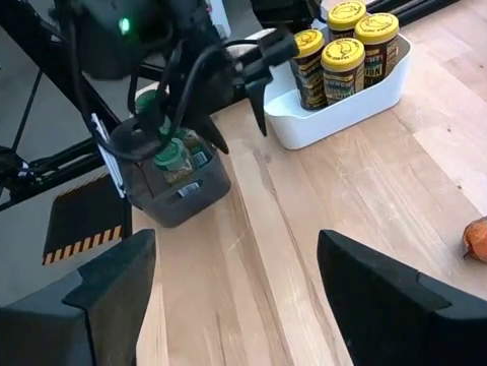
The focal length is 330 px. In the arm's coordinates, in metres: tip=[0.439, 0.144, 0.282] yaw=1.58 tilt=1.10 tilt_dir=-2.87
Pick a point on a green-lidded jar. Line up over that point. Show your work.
Green-lidded jar: pixel (174, 162)
Going straight down, the gripper lands: below the picture
Gap right in the picture: about -0.144 m
Gap up in the picture: about 0.234 m
Picture right, in the arm's axes = (cos(yaw), sin(yaw)) = (cos(1.58), sin(1.58)) = (-0.009, 1.000)
Picture up, in the arm's axes = (-sin(yaw), cos(yaw)) = (-1.000, -0.009)
Move = gap right * picture right + gap up * picture up = -0.144 * (-0.009, 1.000) + 0.234 * (-1.000, -0.009) = (-0.233, -0.146) m
New position = tip + move = (0.439, 0.144) + (-0.233, -0.146) = (0.206, -0.002) m
Length of the move = sqrt((-0.233)^2 + (-0.146)^2) = 0.275 m
Lined up already (within 0.02 m)? 0.275 >= 0.02, so no
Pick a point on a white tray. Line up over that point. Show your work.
White tray: pixel (301, 126)
Going straight down, the gripper lands: below the picture
Gap right in the picture: about 0.016 m
Gap up in the picture: about 0.283 m
Picture right, in the arm's axes = (cos(yaw), sin(yaw)) = (cos(1.58), sin(1.58)) = (-0.009, 1.000)
Picture up, in the arm's axes = (-sin(yaw), cos(yaw)) = (-1.000, -0.009)
Move = gap right * picture right + gap up * picture up = 0.016 * (-0.009, 1.000) + 0.283 * (-1.000, -0.009) = (-0.283, 0.013) m
New position = tip + move = (0.439, 0.144) + (-0.283, 0.013) = (0.156, 0.157) m
Length of the move = sqrt((-0.283)^2 + 0.013^2) = 0.283 m
Lined up already (within 0.02 m)? 0.283 >= 0.02, so no
